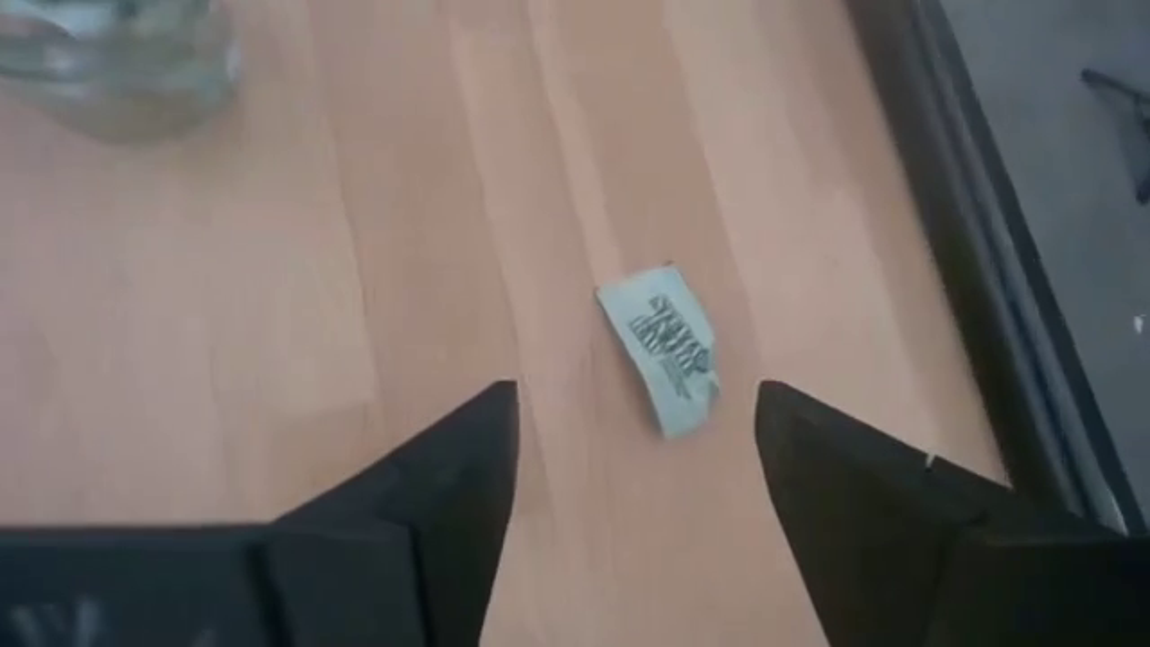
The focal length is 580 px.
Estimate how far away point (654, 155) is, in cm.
23.0
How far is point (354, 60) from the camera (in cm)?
20.6
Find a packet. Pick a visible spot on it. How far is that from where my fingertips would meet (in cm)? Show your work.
Where the fingertips would meet: at (629, 421), depth ≈ 10.9 cm
Packet: at (665, 351), depth ≈ 20.5 cm
Forward = object depth - fingertip depth = 20.5 - 10.9 = 9.6 cm
Right of the fingertips ≈ 2.2 cm
Down from the fingertips ≈ -0.8 cm
Straight-line distance = sqrt(forward^2 + right^2 + down^2) = sqrt(9.6^2 + 2.2^2 + (-0.8)^2) = 9.9 cm
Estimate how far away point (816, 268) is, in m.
0.238
